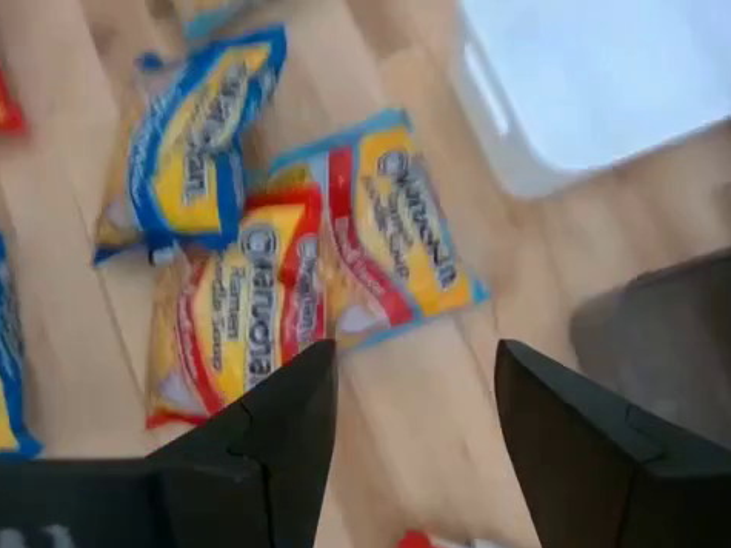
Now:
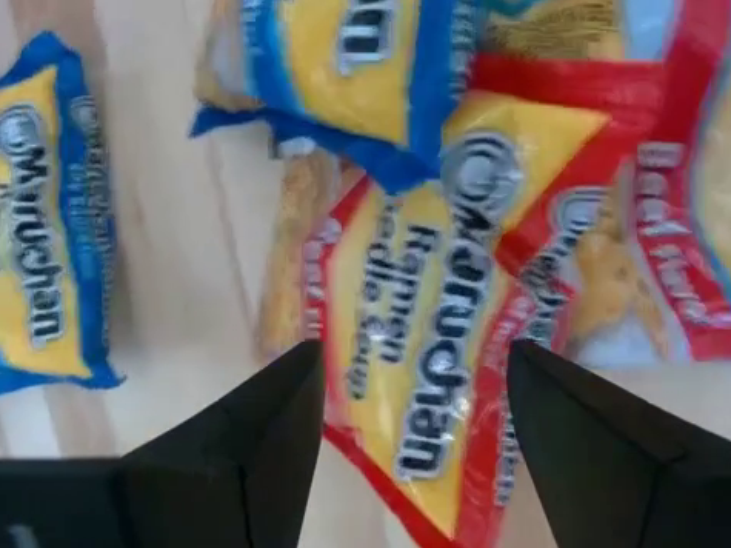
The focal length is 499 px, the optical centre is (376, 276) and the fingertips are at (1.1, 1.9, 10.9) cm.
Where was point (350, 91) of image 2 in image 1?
[190, 211]
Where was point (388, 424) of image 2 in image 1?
[239, 372]
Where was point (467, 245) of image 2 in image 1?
[260, 271]
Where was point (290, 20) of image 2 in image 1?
[157, 185]
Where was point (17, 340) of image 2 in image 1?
out of view
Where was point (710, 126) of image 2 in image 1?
[355, 207]
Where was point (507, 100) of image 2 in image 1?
[265, 207]
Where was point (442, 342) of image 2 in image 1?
[258, 321]
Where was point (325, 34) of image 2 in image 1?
[176, 188]
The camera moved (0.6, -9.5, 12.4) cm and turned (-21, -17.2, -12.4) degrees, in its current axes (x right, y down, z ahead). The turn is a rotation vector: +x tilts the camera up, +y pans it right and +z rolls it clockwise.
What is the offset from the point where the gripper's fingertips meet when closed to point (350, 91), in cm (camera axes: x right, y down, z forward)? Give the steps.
Same point in image 1: (190, 211)
Lens distortion: small
Without the rotation = (190, 211) rotated by (21, 17.2, 12.4) degrees = (375, -10)
Parallax in y = -10 - 91 = -101 px
Pixels from centre = -10 - 276 = -286 px
Depth = (focal length * move down - pixels from centre * move ahead) / parallax = (499 * (-9.5) - (-286) * 12.4) / (-101) = (-4740.5 - (-3546.4)) / (-101) = -1194.1 / (-101) = 11.8 cm
Right of the camera = (x - centre x) * depth / focal length = (350 - 376) * 11.8 / 499 = -0.6 cm
Down from the camera = (y - centre y) * depth / focal length = (91 - 276) * 11.8 / 499 = -4.4 cm
From the fingertips = (right, down, depth) - fingertips = (-0.6, -4.4, 11.8) - (1.1, 1.9, 10.9) = (-1.7, -6.3, 0.9) cm
Between the fingers? no
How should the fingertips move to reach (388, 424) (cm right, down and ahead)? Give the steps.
Same point in image 1: (239, 372)
Lens distortion: small
Without the rotation = (239, 372) rotated by (21, 17.2, 12.4) degrees = (395, 172)
Parallax in y = 172 - 424 = -252 px
Pixels from centre = 172 - 276 = -104 px
Depth = (focal length * move down - pixels from centre * move ahead) / parallax = (499 * (-9.5) - (-104) * 12.4) / (-252) = (-4740.5 - (-1289.6)) / (-252) = -3450.9 / (-252) = 13.7 cm
Right of the camera = (x - centre x) * depth / focal length = (388 - 376) * 13.7 / 499 = 0.3 cm
Down from the camera = (y - centre y) * depth / focal length = (424 - 276) * 13.7 / 499 = 4.1 cm
From the fingertips = (right, down, depth) - fingertips = (0.3, 4.1, 13.7) - (1.1, 1.9, 10.9) = (-0.8, 2.2, 2.8) cm
Between the fingers? no
